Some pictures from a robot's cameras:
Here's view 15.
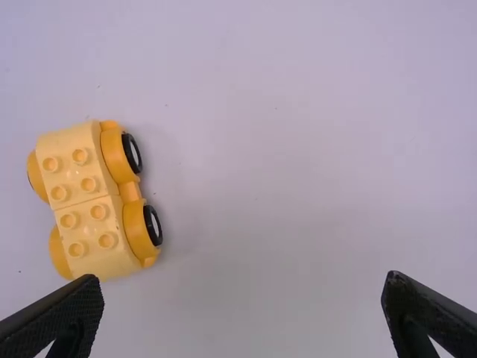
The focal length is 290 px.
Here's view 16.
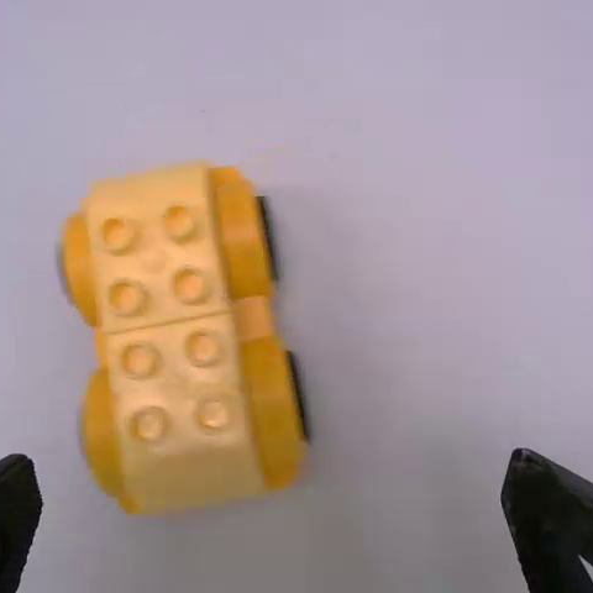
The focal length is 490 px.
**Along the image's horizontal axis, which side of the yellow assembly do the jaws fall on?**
Right

